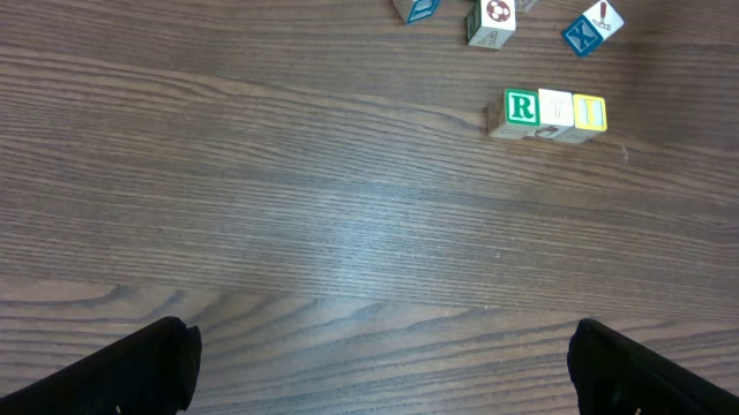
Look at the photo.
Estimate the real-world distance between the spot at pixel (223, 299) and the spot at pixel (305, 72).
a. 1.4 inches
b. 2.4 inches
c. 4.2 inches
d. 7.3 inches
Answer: d
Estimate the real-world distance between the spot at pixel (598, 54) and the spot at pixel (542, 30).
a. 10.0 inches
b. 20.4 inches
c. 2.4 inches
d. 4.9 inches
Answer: c
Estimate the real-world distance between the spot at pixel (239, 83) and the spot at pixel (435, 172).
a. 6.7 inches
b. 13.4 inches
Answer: a
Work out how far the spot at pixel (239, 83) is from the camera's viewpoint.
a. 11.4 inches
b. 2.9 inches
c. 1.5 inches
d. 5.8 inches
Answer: a
